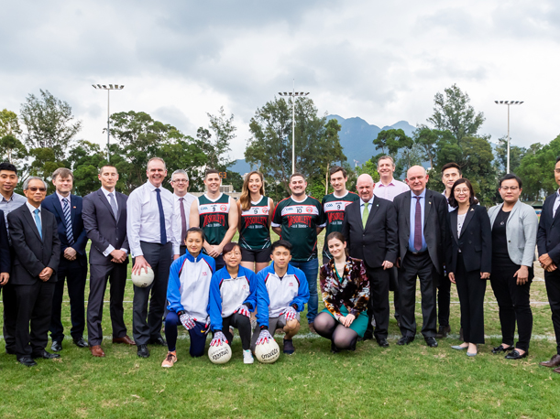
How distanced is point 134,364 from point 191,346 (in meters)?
0.60

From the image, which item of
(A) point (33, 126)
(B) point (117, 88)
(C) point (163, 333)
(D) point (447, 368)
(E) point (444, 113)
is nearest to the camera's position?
(D) point (447, 368)

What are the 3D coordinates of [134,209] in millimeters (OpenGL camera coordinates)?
(-1675, -5, -4635)

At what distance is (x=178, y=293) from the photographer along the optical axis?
4.38 m

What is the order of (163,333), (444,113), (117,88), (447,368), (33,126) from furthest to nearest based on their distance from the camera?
1. (444,113)
2. (33,126)
3. (117,88)
4. (163,333)
5. (447,368)

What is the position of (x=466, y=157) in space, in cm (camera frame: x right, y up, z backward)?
(2285, 636, -5254)

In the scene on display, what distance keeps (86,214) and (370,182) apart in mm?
3409

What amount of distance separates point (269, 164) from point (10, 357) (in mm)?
44743

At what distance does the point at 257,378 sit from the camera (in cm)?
385

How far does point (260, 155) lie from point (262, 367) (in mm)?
43833

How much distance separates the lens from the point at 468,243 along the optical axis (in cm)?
469

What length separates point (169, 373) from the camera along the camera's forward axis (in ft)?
12.8

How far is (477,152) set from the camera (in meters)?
51.1

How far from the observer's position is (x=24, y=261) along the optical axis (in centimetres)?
399

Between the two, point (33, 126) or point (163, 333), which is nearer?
point (163, 333)

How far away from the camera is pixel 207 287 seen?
4.46 meters

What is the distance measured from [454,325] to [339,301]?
204 centimetres

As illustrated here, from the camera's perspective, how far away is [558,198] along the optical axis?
439cm

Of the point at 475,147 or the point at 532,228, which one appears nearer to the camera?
the point at 532,228

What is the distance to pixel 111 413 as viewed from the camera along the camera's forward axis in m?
3.11

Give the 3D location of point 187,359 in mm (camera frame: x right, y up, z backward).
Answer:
(-991, -1598, -4347)

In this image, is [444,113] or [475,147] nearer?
[475,147]

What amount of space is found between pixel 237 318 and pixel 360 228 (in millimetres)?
1830
